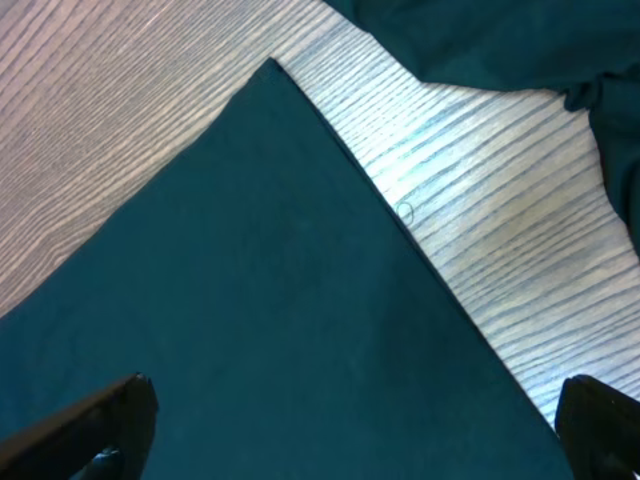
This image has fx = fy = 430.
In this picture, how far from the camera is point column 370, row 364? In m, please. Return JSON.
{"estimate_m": 0.294}
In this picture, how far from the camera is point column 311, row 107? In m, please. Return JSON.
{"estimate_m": 0.284}
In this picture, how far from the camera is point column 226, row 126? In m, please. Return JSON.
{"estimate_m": 0.303}
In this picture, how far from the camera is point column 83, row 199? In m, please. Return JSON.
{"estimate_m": 0.349}
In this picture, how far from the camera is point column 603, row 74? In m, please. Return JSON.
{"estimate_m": 0.219}
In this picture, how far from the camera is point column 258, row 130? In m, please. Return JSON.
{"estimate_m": 0.296}
